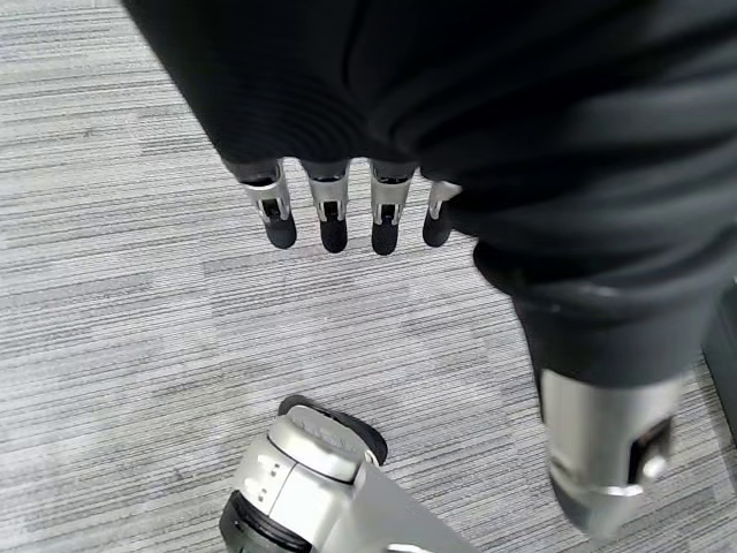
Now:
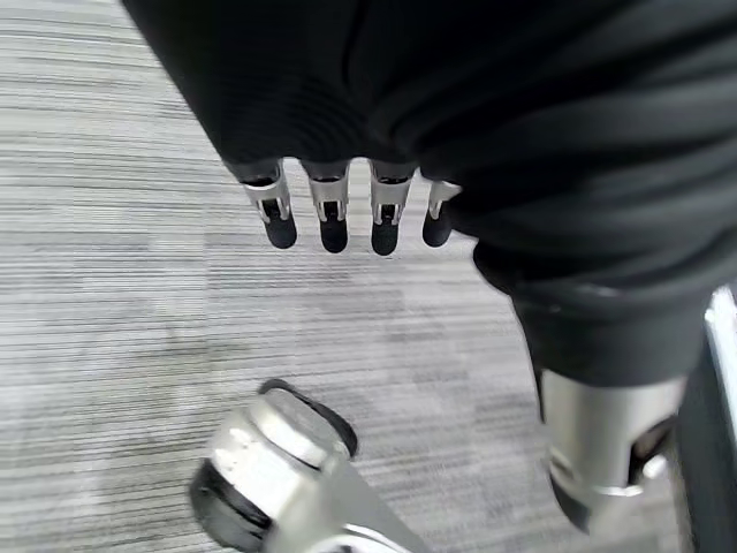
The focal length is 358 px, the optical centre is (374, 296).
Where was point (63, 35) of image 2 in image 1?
[35, 95]
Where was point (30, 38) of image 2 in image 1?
[3, 104]
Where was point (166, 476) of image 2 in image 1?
[201, 510]
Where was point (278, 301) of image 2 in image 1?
[285, 317]
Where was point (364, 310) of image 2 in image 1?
[372, 312]
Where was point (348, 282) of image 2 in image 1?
[352, 286]
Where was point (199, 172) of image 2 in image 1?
[189, 203]
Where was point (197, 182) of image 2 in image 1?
[187, 214]
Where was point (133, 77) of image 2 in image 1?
[108, 124]
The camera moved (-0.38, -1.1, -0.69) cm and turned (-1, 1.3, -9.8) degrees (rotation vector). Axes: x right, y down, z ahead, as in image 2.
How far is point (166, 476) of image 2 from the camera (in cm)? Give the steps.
Match in image 1: (201, 510)
Lens distortion: small
Without the rotation = (201, 510) rotated by (1, -1.3, 9.8) degrees = (159, 471)
Parallax in x = 159 - 166 = -7 px, too small to triangulate
Depth ≈ 54.2 cm
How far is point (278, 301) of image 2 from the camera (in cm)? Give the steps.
Match in image 1: (285, 317)
Lens distortion: small
Without the rotation = (285, 317) rotated by (1, -1.3, 9.8) degrees = (275, 295)
Parallax in y = 295 - 301 = -6 px, too small to triangulate
Depth ≈ 62.6 cm
